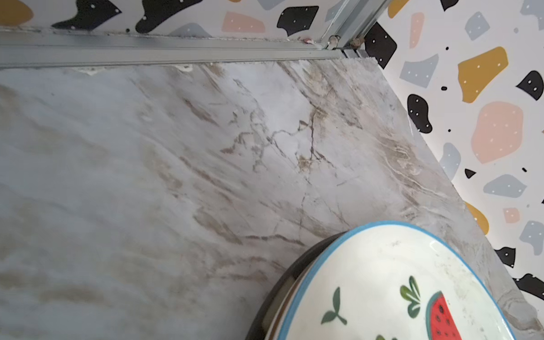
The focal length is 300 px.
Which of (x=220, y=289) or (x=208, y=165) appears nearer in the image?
(x=220, y=289)

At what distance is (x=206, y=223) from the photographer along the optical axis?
0.15 meters

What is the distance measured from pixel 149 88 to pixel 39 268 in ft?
0.33

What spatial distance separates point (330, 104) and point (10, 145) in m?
0.21

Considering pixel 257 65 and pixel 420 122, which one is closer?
pixel 257 65

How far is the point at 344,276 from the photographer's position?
0.427ft

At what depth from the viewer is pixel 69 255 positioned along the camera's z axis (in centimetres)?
12.1

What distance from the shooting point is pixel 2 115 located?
0.14 metres

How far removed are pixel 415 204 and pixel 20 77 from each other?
274mm

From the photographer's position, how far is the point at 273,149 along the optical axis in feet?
0.68

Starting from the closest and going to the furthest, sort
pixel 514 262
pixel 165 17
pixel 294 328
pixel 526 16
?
pixel 294 328 → pixel 165 17 → pixel 526 16 → pixel 514 262

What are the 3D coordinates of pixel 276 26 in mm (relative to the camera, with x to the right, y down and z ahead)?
(8, -139, 354)

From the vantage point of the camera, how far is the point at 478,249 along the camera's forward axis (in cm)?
29.2

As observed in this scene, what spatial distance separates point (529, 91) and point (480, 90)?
4.6cm

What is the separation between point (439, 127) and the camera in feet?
1.21

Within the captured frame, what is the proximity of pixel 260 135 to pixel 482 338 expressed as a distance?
190 mm

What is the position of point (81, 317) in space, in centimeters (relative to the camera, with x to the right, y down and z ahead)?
(-6.8, 5.0, 11.2)

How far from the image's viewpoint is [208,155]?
17.8cm

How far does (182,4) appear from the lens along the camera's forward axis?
0.27 metres

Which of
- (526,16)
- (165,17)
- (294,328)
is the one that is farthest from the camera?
(526,16)

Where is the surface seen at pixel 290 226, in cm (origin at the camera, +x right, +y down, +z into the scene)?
(1.2, 3.2, 18.0)

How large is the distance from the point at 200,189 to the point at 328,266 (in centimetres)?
7.8

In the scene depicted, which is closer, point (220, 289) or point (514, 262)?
point (220, 289)
